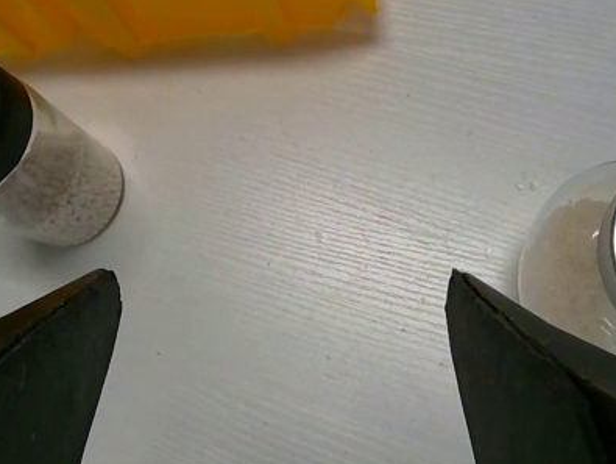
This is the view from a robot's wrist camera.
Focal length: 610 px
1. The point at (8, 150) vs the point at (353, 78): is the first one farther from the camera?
No
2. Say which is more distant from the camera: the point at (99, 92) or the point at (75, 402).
The point at (99, 92)
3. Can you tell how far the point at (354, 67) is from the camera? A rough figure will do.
Approximately 335 millimetres
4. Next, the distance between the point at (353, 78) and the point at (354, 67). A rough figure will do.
Approximately 7 millimetres
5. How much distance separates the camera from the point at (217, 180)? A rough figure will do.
Approximately 332 millimetres
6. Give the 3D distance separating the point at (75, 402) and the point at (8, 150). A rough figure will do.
Approximately 163 millimetres
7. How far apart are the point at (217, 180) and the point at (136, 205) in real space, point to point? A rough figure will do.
Approximately 48 millimetres
